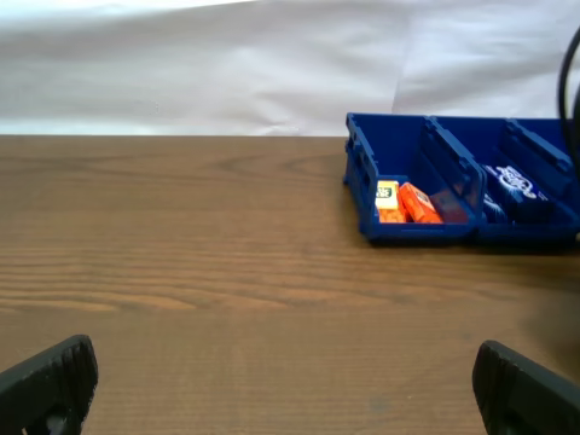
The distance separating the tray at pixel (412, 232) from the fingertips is 302 mm.
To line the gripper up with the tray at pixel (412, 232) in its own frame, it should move 111 mm to the right and 103 mm down.
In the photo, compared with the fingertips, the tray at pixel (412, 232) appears higher.
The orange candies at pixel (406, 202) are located 337 mm from the end effector's fingertips.
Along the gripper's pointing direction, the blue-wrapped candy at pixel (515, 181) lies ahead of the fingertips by 324 mm.
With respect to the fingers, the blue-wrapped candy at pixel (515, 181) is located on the right.
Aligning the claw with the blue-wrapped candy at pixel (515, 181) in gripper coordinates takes 227 mm to the right and 73 mm down.
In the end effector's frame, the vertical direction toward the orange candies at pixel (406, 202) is down.
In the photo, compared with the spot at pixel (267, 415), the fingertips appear higher.
